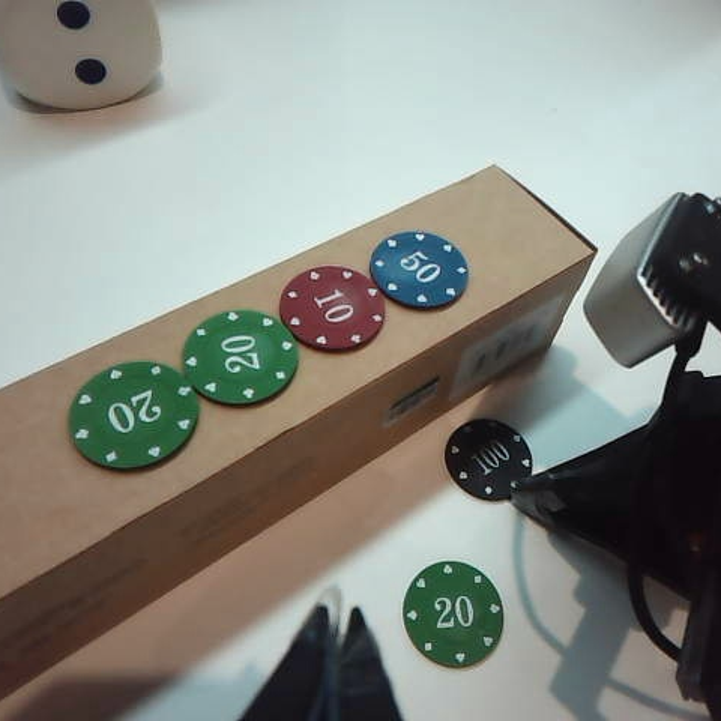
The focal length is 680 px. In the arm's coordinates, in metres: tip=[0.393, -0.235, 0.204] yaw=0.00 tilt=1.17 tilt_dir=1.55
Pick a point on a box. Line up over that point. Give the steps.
Box: at (14, 502)
Going straight down, the gripper lands: below the picture
Error right in the picture ≈ -0.098 m
Error up in the picture ≈ 0.059 m
Picture right, in the arm's axes = (cos(yaw), sin(yaw)) = (cos(0.00), sin(0.00)) = (1.000, 0.000)
Picture up, in the arm's axes = (-sin(yaw), cos(yaw)) = (0.000, 1.000)
Move = error right * picture right + error up * picture up = -0.098 * (1.000, 0.000) + 0.059 * (0.000, 1.000) = (-0.098, 0.059) m
Goal = tip + move = (0.393, -0.235) + (-0.098, 0.059) = (0.295, -0.176) m
Distance to move = sqrt((-0.098)^2 + 0.059^2) = 0.114 m
Lined up to begin with (within 0.02 m)? 0.114 >= 0.02, so no
